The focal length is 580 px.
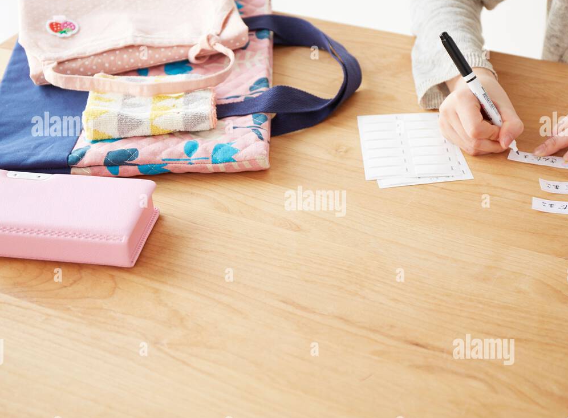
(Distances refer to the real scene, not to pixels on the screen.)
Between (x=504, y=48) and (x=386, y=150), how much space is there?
5.98 ft

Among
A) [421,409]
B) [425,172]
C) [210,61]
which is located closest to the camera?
[421,409]

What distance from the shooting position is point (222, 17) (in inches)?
40.8

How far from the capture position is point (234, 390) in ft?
1.91

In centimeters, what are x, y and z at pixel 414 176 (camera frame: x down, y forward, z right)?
(-5, 83, 19)

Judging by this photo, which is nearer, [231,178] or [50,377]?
[50,377]

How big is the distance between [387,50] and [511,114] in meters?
0.33

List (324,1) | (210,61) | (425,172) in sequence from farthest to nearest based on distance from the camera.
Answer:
(324,1), (210,61), (425,172)

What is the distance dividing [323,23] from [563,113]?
1.67 ft

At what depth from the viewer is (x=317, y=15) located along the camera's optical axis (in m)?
2.60

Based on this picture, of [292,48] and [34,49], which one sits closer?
[34,49]

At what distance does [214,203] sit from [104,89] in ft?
0.90

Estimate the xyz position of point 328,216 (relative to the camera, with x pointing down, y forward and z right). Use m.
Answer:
(0.01, 0.77, 0.06)

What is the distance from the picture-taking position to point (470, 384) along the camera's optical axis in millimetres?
578

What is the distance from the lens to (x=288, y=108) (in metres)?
0.91

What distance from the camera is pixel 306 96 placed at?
938mm

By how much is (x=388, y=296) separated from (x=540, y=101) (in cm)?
51

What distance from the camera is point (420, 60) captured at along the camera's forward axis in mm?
1015

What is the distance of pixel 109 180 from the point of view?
74cm

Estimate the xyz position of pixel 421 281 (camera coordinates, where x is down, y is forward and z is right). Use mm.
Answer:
(86, 679, 162)

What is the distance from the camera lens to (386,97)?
99 centimetres

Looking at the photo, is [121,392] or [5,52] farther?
[5,52]

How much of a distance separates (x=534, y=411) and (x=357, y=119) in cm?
53
